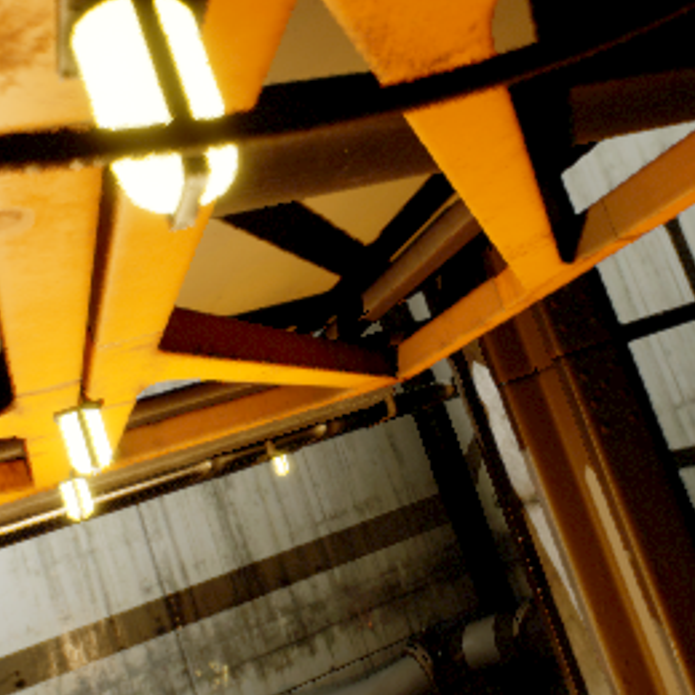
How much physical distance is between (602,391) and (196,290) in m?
1.48

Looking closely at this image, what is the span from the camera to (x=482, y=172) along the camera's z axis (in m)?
1.05

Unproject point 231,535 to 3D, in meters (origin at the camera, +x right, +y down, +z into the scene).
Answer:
(-1.26, 2.06, 9.42)

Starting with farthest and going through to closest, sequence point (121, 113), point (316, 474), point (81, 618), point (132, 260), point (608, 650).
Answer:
point (316, 474)
point (81, 618)
point (608, 650)
point (132, 260)
point (121, 113)

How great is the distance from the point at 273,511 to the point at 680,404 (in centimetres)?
482

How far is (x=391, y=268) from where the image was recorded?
2.29 m

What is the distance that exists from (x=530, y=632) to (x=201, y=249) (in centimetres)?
686

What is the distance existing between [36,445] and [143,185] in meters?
1.50

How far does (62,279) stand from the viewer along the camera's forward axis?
0.93 m

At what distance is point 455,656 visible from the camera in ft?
28.0

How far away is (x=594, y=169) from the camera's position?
6729 mm

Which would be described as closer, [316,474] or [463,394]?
[463,394]

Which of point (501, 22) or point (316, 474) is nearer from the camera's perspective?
point (501, 22)

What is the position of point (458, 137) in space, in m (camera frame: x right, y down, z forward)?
(0.12, -0.22, 0.91)

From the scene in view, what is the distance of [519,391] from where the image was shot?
340cm

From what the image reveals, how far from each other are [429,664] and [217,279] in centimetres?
698

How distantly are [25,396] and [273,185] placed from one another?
570 mm

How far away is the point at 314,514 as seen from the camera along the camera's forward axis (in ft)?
32.0

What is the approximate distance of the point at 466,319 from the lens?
98.1 inches

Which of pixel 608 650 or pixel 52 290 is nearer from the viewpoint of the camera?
pixel 52 290

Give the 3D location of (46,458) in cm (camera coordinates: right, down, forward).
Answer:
(-72, 27, 208)

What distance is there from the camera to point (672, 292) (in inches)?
248

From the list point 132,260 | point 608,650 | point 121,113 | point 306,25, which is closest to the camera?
point 121,113
